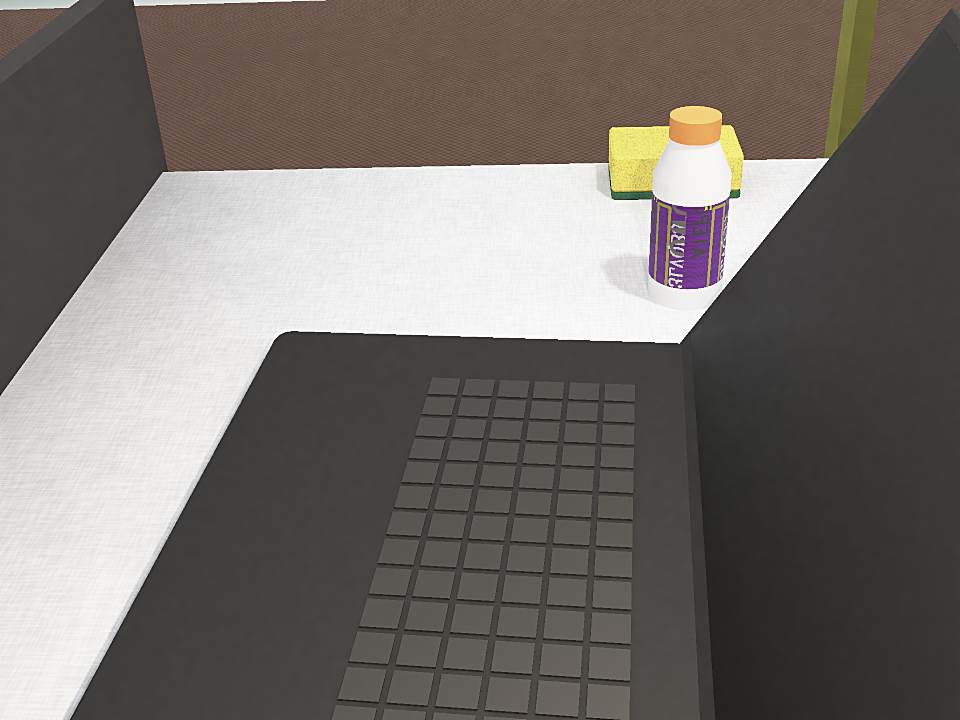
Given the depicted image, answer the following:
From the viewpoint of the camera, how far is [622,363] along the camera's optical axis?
2.038ft

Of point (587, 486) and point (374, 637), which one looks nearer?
point (374, 637)

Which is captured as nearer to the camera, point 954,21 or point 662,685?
point 662,685

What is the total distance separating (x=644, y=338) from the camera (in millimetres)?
666

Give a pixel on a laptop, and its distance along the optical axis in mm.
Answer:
(604, 494), 525 mm

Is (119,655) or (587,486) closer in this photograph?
(119,655)

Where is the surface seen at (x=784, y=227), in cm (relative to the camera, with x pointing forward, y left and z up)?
(57.8, -15.8, 6.9)

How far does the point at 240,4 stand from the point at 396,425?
4.78m

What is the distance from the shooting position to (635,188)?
2.715ft

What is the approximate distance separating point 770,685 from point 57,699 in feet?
0.92

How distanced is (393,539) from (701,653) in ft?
0.48

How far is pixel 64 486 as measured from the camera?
0.57 metres

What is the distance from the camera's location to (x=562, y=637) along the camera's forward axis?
0.45 metres

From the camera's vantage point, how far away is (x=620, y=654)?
44.0 cm

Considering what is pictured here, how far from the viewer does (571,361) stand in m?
0.62

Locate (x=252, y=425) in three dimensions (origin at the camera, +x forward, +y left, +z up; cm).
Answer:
(58.5, 12.0, -3.4)

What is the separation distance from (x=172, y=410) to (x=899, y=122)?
405 mm

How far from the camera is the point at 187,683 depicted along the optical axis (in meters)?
0.44
